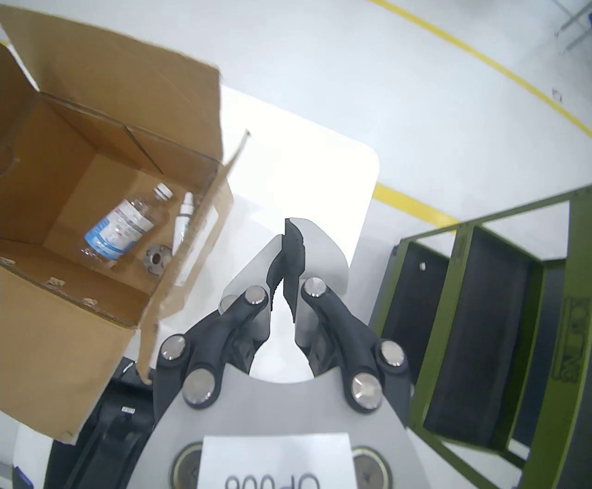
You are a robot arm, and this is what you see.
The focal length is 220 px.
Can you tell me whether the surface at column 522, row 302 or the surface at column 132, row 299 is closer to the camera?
The surface at column 132, row 299.

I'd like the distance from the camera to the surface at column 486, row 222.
653 mm.

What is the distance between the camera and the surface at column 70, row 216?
410 mm.

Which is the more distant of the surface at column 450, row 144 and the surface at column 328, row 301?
The surface at column 450, row 144.

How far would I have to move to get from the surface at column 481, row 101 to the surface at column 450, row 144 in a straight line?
533 mm.

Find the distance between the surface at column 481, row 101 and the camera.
1413 mm.

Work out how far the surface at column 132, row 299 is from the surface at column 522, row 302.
1137 mm.

